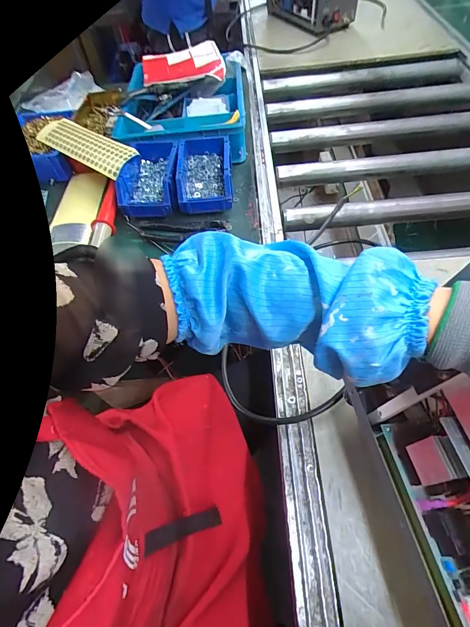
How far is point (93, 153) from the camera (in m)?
0.69
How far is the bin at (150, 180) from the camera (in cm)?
67.1
